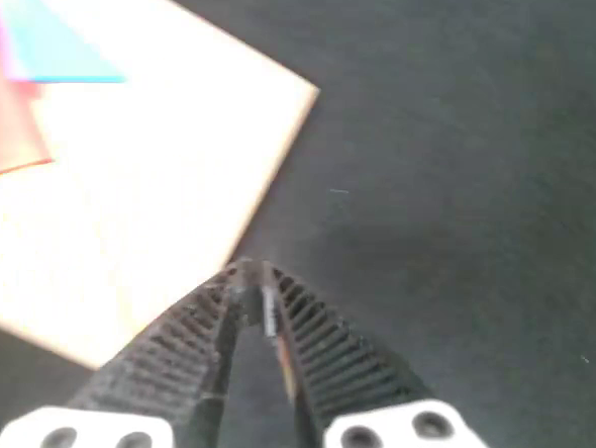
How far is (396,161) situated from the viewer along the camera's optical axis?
0.16 m

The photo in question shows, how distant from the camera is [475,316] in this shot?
18.0 centimetres

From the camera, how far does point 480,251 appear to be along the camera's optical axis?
175 millimetres

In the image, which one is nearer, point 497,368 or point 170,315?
point 170,315

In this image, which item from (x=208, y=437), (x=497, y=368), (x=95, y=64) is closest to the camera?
(x=208, y=437)

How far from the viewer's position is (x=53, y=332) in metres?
0.17

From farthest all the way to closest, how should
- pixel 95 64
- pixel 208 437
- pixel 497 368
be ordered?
pixel 497 368
pixel 95 64
pixel 208 437

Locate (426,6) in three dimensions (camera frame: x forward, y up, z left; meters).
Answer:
(0.154, 0.073, -0.043)

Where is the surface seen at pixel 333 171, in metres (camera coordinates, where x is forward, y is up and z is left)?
(0.163, 0.019, -0.013)

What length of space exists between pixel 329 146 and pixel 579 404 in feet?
0.49

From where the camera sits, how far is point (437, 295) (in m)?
0.18

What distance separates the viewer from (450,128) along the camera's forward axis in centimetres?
16.4

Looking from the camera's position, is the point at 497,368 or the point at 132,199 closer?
the point at 132,199

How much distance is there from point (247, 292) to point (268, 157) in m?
0.06

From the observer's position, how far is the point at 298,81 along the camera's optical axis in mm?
155

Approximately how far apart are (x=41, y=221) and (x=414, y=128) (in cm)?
13.4

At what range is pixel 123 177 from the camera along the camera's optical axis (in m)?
0.16

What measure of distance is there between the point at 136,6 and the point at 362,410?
0.447 feet

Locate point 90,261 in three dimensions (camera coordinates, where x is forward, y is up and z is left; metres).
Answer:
(0.163, -0.013, 0.074)

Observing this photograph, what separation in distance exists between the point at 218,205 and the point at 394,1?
0.09 meters

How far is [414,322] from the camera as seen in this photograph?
17.9cm

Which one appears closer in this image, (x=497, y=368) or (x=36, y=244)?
(x=36, y=244)

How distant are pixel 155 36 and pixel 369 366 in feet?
0.40
